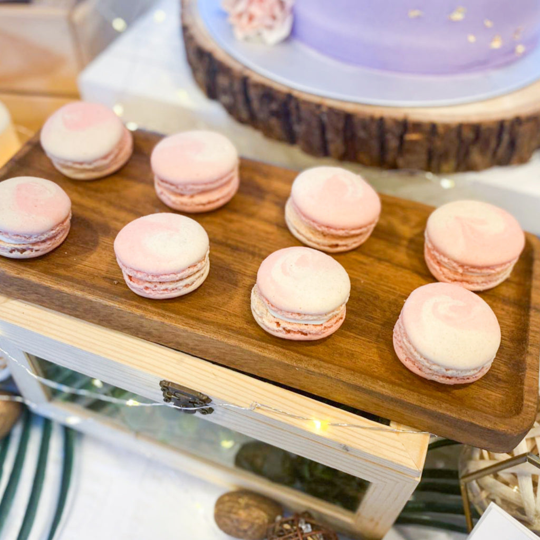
- range to the glass panel at pixel (209,440): 44.5 centimeters
- the pink and white macaron at pixel (446,334) grasp width: 4.4 centimeters
- the glass panel at pixel (209,440) len: 17.9 centimeters
- Distance (the glass panel at pixel (209,440), the metal latch at pixel (185,398)): 6.5 centimeters
- the swirled macaron top at pixel (475,233) depth from viewpoint: 40.3 centimeters
